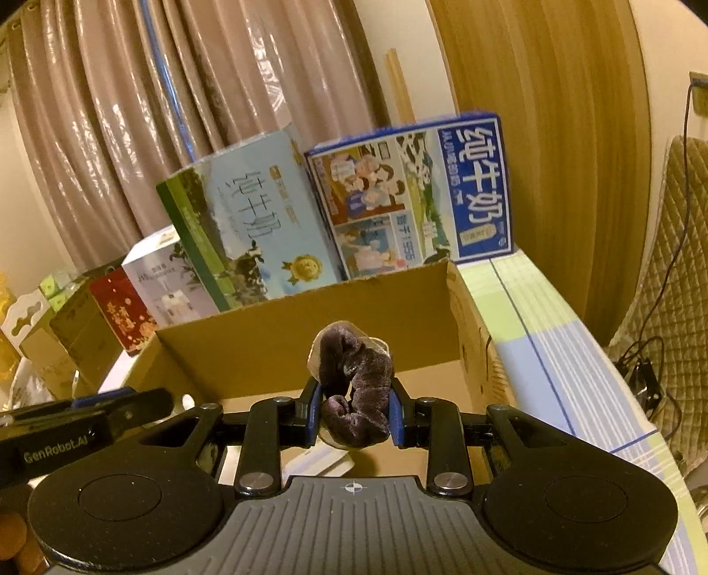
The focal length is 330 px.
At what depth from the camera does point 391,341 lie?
1.102ft

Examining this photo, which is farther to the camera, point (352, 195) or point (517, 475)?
point (352, 195)

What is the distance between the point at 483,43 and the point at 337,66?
0.86m

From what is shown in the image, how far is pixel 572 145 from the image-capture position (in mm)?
470

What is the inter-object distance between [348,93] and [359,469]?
127.2 cm

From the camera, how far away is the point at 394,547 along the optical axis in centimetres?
4.2

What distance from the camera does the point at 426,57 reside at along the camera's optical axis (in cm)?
47.7

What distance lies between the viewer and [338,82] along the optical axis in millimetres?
1073

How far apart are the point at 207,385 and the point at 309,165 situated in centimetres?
32.3

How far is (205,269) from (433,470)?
1.569 ft

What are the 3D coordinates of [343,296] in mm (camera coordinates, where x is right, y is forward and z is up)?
(-8, 304, 10)

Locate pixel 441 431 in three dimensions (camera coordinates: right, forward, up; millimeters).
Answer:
(23, 79, -32)

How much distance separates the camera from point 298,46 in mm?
994

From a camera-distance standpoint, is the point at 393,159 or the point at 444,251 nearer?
the point at 393,159

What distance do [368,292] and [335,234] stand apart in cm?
21.4

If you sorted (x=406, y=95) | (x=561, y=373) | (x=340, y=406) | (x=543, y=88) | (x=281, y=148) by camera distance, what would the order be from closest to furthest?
(x=340, y=406) < (x=561, y=373) < (x=281, y=148) < (x=543, y=88) < (x=406, y=95)

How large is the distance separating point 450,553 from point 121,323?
0.66 metres

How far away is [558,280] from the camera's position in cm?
64.0

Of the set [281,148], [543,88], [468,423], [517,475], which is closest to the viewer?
[517,475]

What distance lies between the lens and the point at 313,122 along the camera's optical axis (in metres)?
1.16

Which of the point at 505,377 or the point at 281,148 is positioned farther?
the point at 281,148

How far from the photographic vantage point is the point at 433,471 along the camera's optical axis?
62 mm

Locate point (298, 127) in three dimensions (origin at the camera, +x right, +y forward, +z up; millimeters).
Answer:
(-208, 1135, 694)
